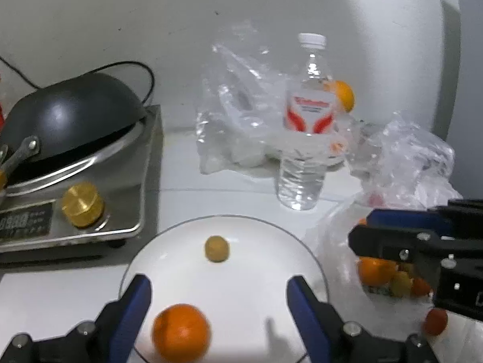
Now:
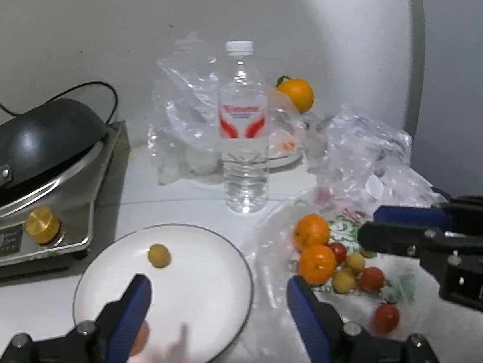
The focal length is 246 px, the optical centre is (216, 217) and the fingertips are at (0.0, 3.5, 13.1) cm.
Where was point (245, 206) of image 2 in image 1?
[297, 203]
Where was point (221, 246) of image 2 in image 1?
[290, 242]
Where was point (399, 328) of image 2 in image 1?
[444, 332]
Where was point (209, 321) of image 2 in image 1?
[277, 321]
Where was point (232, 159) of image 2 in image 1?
[295, 153]
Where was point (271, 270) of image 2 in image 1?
[340, 271]
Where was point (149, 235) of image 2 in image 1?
[205, 225]
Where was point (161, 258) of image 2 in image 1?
[221, 251]
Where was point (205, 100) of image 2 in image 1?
[267, 89]
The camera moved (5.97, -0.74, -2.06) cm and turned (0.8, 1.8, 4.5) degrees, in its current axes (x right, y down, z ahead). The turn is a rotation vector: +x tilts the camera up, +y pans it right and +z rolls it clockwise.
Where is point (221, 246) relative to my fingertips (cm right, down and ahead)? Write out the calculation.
Match in image 1: (290, 242)
Lens distortion: small
Without the rotation = (290, 242) rotated by (-0.8, -1.8, -4.5) degrees = (284, 240)
Shift in x = 284 - 221 = 63 px
Pixels from centre = 284 - 216 = 68 px
Depth = (focal length × move right - pixels from centre × move ahead) / shift = (246 × 5.97 - 68 × (-2.06)) / 63 = (1468.62 - (-140.08)) / 63 = 1608.7 / 63 = 25.5 cm
Right of the camera = (x - centre x) × depth / focal length = (221 - 216) × 25.5 / 246 = 0.5 cm
Down from the camera = (y - centre y) × depth / focal length = (246 - 217) × 25.5 / 246 = 3.0 cm
From the fingertips = (right, down, depth) - fingertips = (0.5, 3.0, 25.5) - (0.0, 3.5, 13.1) = (0.5, -0.5, 12.4) cm
If I closed now, would that point be between the fingertips? no
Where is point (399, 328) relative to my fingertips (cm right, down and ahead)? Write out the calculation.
Match in image 1: (444, 332)
Lens distortion: too large to triangulate
Depth by eye ≈ 17.7 cm
Right of the camera ≈ 18.4 cm
Down from the camera ≈ 11.2 cm
From the fingertips = (right, down, depth) - fingertips = (18.4, 11.2, 17.7) - (0.0, 3.5, 13.1) = (18.4, 7.7, 4.6) cm
If I closed now, would that point be between the fingertips? no
